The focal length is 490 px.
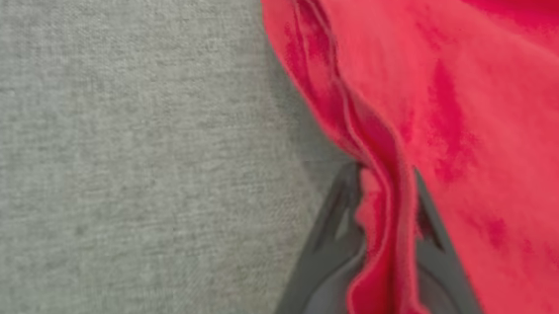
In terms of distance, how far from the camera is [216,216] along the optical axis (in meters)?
0.12

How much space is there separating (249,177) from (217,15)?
0.169 ft

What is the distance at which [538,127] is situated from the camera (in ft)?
0.39

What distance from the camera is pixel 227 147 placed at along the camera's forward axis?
0.13 m

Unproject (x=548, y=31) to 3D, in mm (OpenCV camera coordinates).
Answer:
(86, -41, 143)

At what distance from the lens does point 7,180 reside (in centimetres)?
11.9

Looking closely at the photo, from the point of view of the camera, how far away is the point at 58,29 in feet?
0.45

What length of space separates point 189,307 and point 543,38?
130 mm

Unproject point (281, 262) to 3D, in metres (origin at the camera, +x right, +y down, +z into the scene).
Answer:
(0.001, 0.025, 0.118)

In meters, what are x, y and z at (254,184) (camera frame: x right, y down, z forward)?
(-0.006, 0.007, 0.125)

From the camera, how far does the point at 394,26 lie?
13.3cm

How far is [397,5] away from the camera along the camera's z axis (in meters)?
0.14

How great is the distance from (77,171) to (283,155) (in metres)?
0.05

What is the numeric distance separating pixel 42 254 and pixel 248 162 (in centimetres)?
5.0

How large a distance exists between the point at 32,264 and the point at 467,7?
131mm

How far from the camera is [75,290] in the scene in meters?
0.11

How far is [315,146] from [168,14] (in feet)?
0.19

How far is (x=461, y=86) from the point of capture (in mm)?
124
